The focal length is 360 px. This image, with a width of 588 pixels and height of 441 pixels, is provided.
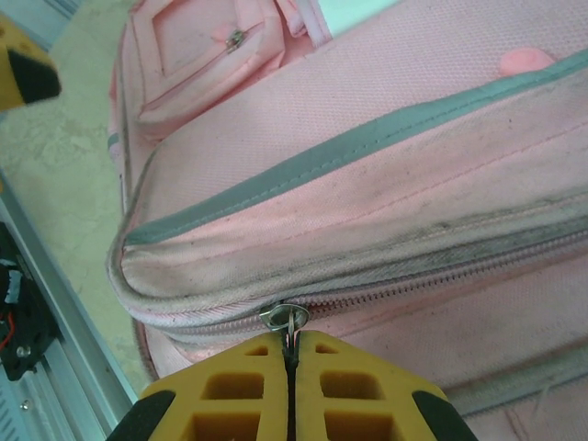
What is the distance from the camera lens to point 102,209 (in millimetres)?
377

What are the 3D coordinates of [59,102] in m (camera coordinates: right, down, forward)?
(-0.305, -0.152, 0.470)

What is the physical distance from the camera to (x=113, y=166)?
38.7cm

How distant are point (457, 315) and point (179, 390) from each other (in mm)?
115

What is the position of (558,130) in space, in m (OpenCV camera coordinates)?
(0.098, -0.033, 0.132)

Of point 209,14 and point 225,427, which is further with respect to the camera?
point 209,14

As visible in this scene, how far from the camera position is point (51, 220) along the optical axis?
0.411 meters

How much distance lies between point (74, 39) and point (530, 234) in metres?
0.589

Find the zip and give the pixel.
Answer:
[441, 276]

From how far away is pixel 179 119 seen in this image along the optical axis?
8.72 inches

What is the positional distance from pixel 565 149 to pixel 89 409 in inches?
15.18

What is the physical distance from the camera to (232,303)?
122 millimetres

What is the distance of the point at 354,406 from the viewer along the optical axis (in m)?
0.059

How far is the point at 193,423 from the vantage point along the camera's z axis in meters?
0.058

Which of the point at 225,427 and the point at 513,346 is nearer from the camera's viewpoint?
the point at 225,427

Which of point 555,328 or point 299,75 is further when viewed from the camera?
point 299,75

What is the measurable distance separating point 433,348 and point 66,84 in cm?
53.7

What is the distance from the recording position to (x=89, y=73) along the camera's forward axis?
1.495 feet
